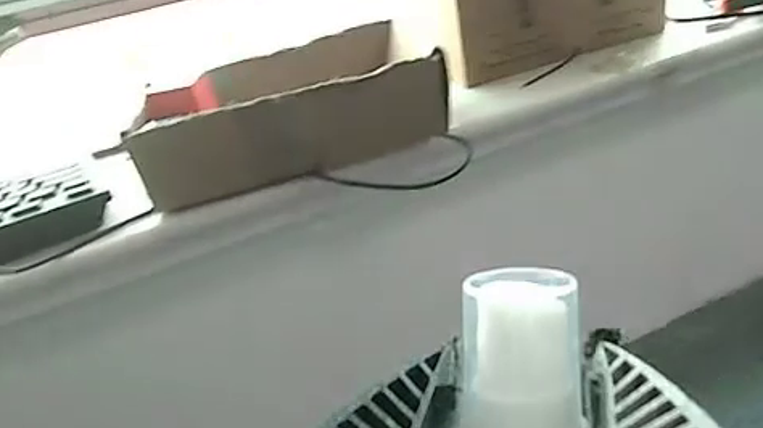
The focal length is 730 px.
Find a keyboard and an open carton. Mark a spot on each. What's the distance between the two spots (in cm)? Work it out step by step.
Keyboard: at (28, 206), depth ≈ 42.8 cm
Open carton: at (295, 131), depth ≈ 42.1 cm
Offset in the image plane ≈ 16.4 cm
Depth offset = 42.8 − 42.1 = 0.7 cm
Total distance = √(offset in the image plane² + depth offset²) = √(16.4² + 0.7²) = 16.4 cm
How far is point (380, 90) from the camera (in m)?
0.424
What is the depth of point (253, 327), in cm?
50.0
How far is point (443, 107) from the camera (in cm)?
44.6
